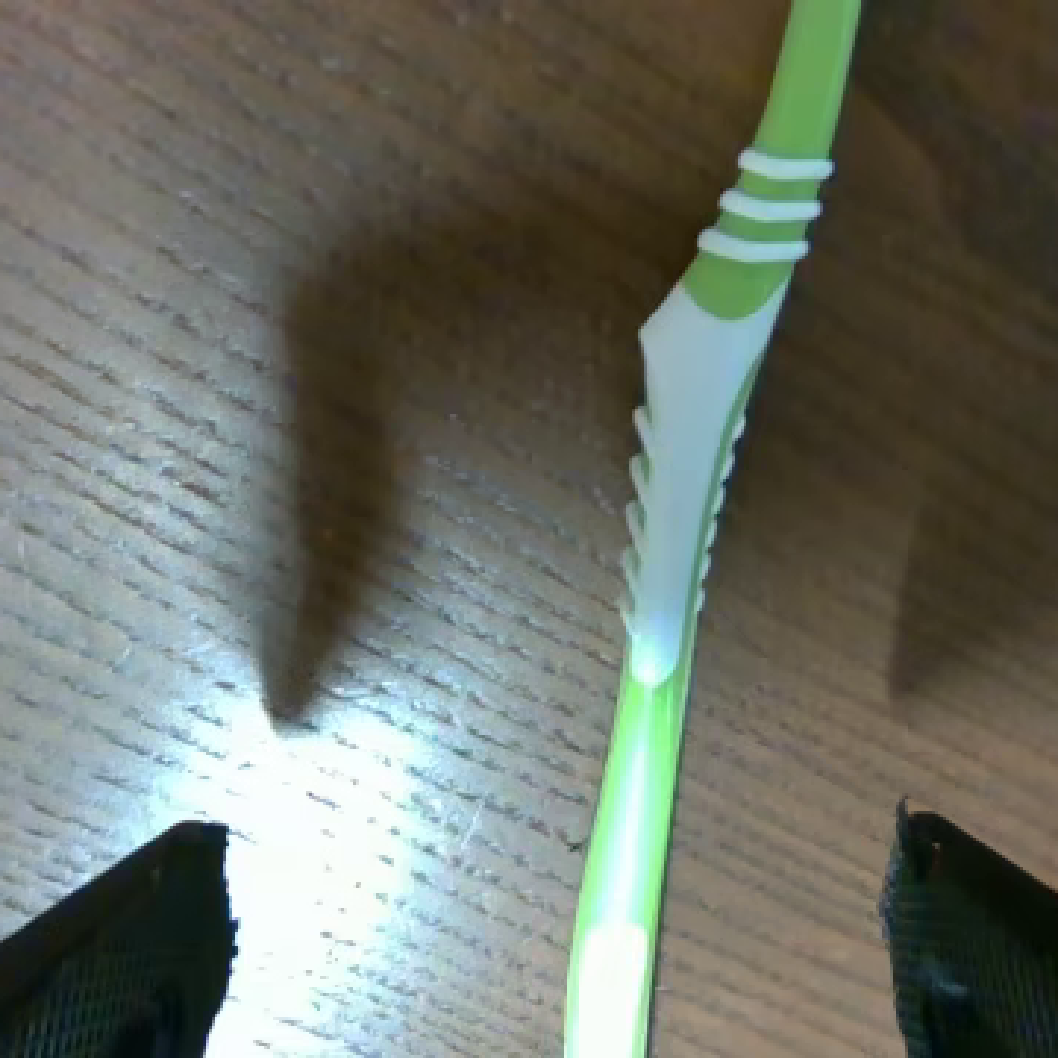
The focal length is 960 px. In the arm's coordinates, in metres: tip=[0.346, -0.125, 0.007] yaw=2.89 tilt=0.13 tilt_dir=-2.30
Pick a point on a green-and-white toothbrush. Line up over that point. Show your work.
Green-and-white toothbrush: pixel (703, 336)
Going straight down, the gripper lands at: (522, 767)
Error right in the image: about 0.017 m
Error up in the image: about 0.051 m
Image right, in the arm's axes = (cos(yaw), sin(yaw)) = (cos(2.89), sin(2.89)) = (-0.969, 0.249)
Image up, in the arm's axes = (-sin(yaw), cos(yaw)) = (-0.249, -0.969)
Move = error right * image right + error up * image up = 0.017 * (-0.969, 0.249) + 0.051 * (-0.249, -0.969) = (-0.029, -0.045) m
Goal = tip + move = (0.346, -0.125) + (-0.029, -0.045) = (0.317, -0.170) m
Length of the move = sqrt((-0.029)^2 + (-0.045)^2) = 0.054 m
Lined up to begin with (within 0.02 m)? 0.054 >= 0.02, so no
